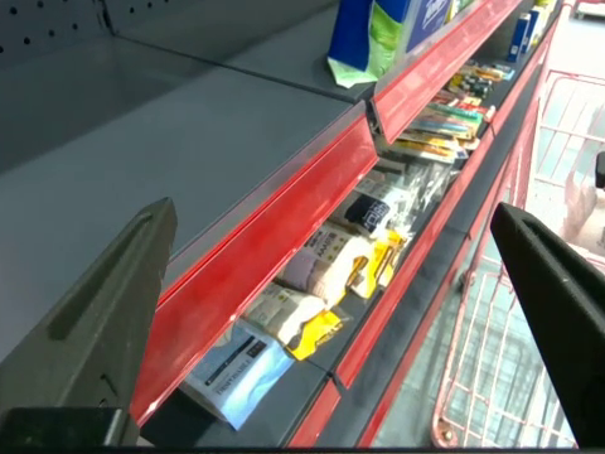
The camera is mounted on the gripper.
am i right that point (261, 25) is further from camera than point (279, 174)
(yes/no)
Answer:
yes
Range to point (330, 351) in inches?
Answer:
~25.2 in
Tell me the distance from the camera to point (469, 157). Report lengths in inches.
Answer:
~39.3 in
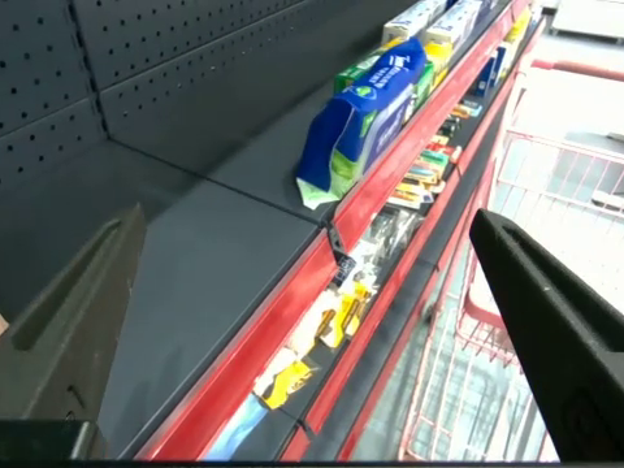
am i right that point (430, 445) is further from camera than point (359, 281)
(yes/no)
Answer:
yes
Range to point (271, 90) in inches?
Answer:
~24.3 in
Tell me the distance from the camera to point (22, 105). Report lengths in inches.
Answer:
~16.4 in
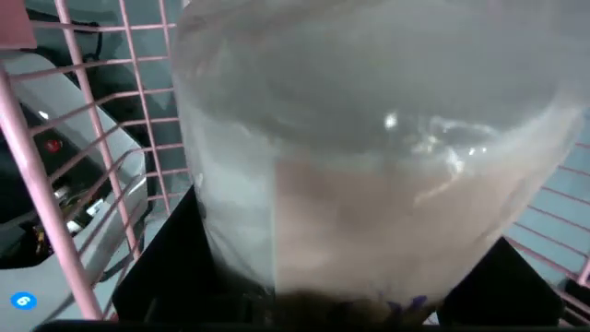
am i right that point (78, 131) is further from camera than point (40, 189)
(yes/no)
Answer:
yes
Range to point (53, 108) in inches?
Answer:
~22.2 in
Tell me the distance from the camera to point (49, 217). Report lengths in inches.
Answer:
~5.5 in
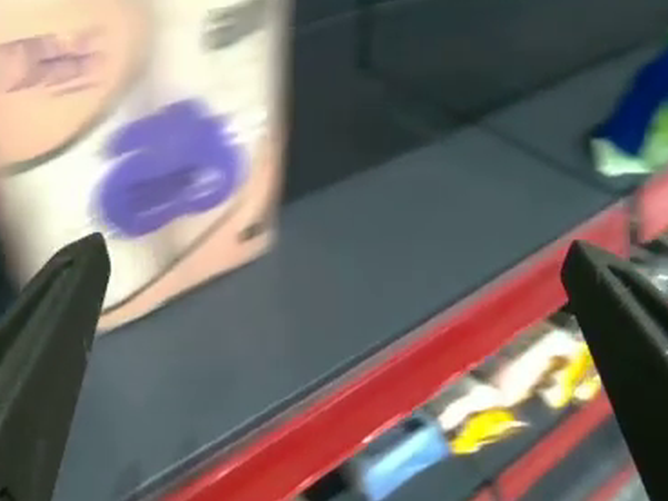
am i right that point (345, 423) is further from camera than point (362, 171)
(yes/no)
Answer:
no
Range to point (8, 66) in inches?
Answer:
~9.3 in
Tell me the distance from the camera to point (654, 420). Report lengths in inches.
Answer:
~3.9 in
